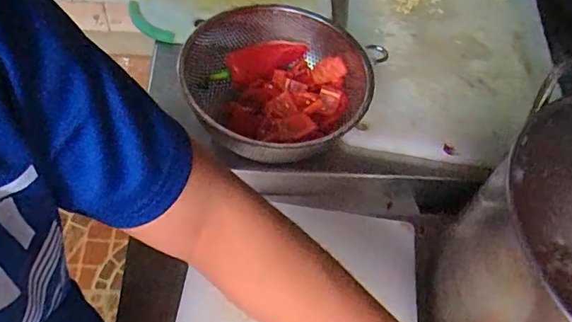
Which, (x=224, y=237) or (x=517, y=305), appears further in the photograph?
(x=517, y=305)

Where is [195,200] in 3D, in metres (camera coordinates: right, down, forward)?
(-0.058, 0.025, 0.322)

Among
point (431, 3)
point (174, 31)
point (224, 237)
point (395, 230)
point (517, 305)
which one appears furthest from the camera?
point (431, 3)

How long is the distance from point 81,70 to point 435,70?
0.448m

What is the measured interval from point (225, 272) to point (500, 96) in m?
0.408

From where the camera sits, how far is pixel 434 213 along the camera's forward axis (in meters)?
0.550

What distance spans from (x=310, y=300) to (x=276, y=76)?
0.269m

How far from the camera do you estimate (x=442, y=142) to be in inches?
21.01

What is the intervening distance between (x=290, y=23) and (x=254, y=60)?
0.057 metres

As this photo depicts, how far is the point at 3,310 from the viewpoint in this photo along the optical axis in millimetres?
214

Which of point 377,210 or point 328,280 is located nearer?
point 328,280

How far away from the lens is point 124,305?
45.5 centimetres

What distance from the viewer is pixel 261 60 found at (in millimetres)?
539

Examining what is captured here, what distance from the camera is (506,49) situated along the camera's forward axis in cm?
63.0

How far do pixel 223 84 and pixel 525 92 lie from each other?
0.351m

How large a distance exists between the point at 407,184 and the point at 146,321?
28.8cm

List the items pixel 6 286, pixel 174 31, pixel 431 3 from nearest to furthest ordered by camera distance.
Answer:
pixel 6 286
pixel 174 31
pixel 431 3

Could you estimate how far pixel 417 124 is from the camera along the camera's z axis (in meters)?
0.546

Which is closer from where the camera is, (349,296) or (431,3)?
(349,296)

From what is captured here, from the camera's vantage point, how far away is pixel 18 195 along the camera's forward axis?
0.747ft

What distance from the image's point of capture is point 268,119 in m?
0.502

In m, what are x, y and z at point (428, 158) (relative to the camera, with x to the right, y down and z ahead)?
(0.148, -0.004, 0.532)

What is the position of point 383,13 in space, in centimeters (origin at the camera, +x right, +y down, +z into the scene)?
(12.3, -18.7, 63.1)
